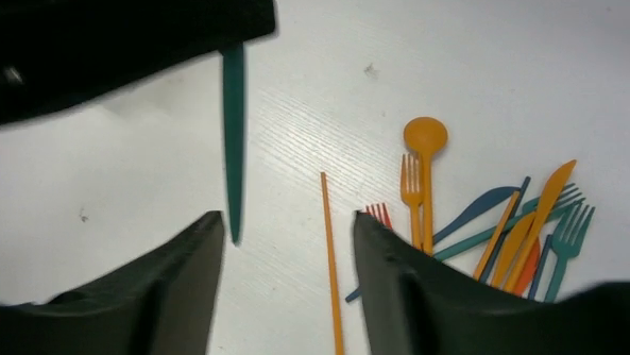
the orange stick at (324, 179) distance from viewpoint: 41.9 cm
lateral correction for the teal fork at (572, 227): right
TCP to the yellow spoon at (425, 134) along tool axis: 20.6 cm
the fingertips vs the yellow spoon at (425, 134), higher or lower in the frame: lower
